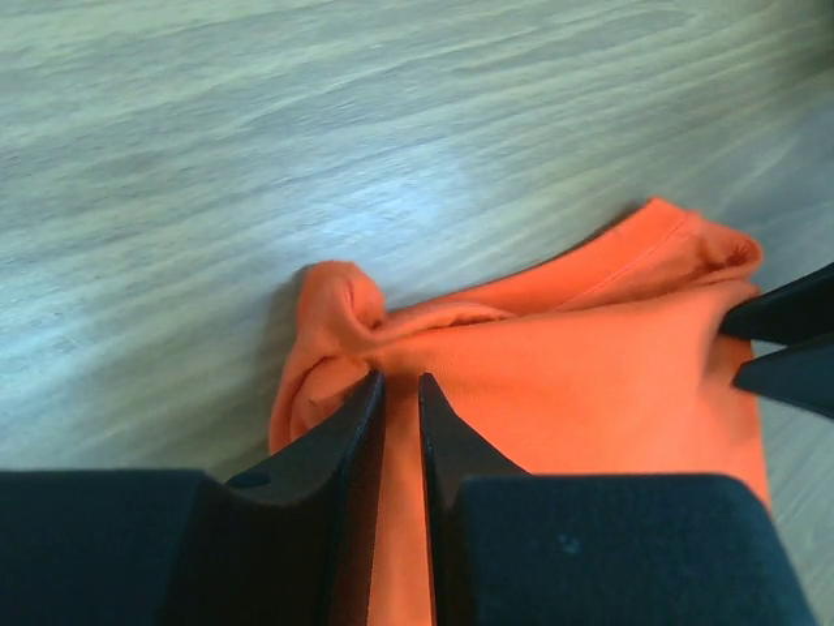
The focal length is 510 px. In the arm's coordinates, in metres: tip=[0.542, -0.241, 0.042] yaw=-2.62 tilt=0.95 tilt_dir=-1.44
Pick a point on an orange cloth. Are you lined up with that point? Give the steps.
Orange cloth: at (589, 364)
Where the gripper would land if it went straight down: (398, 383)
Gap right in the image ≈ 0.074 m
Gap up in the image ≈ 0.002 m
Image right, in the arm's axes = (cos(yaw), sin(yaw)) = (cos(-2.62), sin(-2.62)) = (-0.867, -0.498)
Image up, in the arm's axes = (-sin(yaw), cos(yaw)) = (0.498, -0.867)
Move = gap right * image right + gap up * image up = 0.074 * (-0.867, -0.498) + 0.002 * (0.498, -0.867) = (-0.063, -0.039) m
New position = tip + move = (0.542, -0.241) + (-0.063, -0.039) = (0.479, -0.280) m
Length of the move = sqrt((-0.063)^2 + (-0.039)^2) = 0.074 m
Lined up (within 0.02 m)? 0.074 >= 0.02, so no
